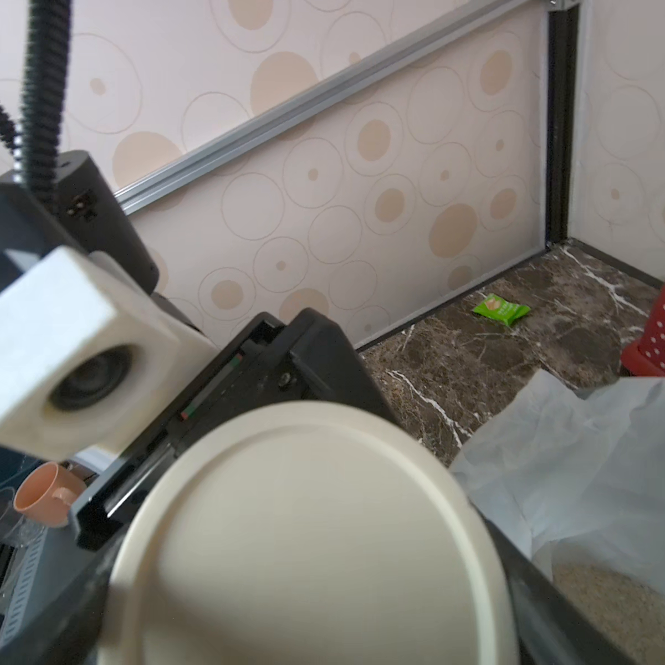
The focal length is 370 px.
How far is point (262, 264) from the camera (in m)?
0.674
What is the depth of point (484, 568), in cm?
7.3
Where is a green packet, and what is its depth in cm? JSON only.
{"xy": [496, 308], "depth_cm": 68.5}
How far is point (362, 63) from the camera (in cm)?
53.3
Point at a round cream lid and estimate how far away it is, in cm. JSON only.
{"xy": [307, 546], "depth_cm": 7.7}
